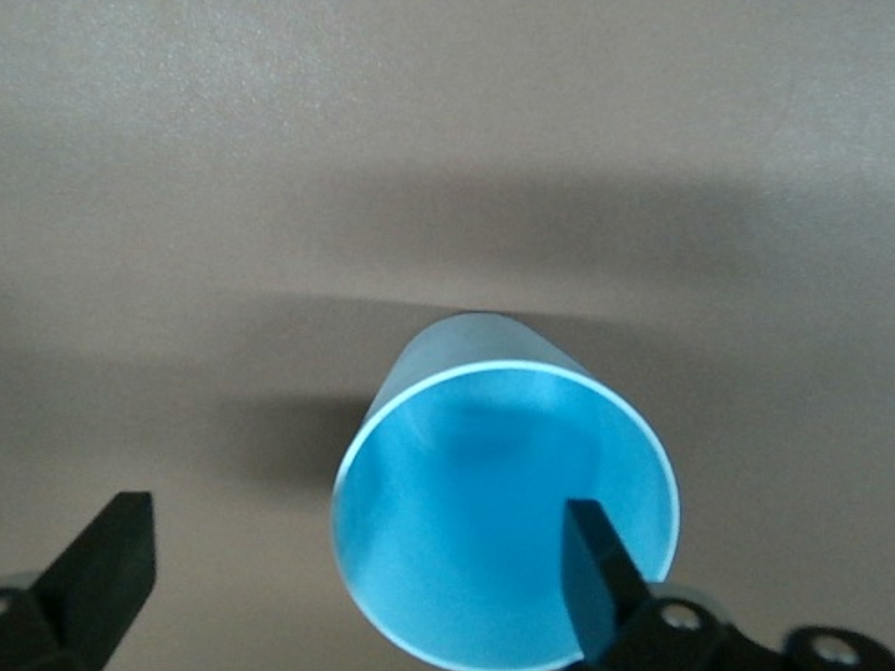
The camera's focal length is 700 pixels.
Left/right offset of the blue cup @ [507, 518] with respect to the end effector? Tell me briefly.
Roughly 4.2 cm to the right.
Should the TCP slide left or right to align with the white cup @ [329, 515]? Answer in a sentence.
I can't spot any white cup.
